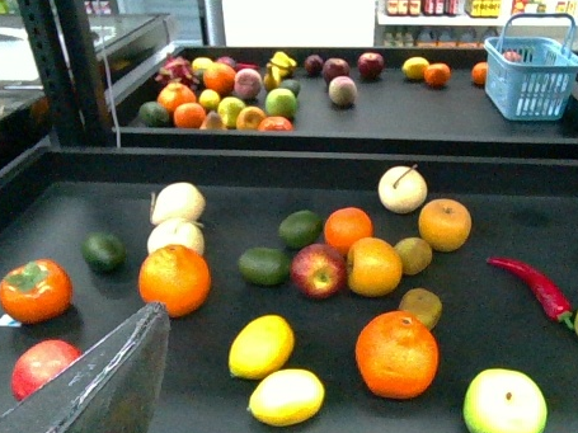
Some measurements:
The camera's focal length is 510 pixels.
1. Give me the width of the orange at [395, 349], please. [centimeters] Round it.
9 centimeters.
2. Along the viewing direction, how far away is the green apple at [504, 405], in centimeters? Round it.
52 centimeters.
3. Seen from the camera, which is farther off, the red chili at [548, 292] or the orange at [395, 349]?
The red chili.
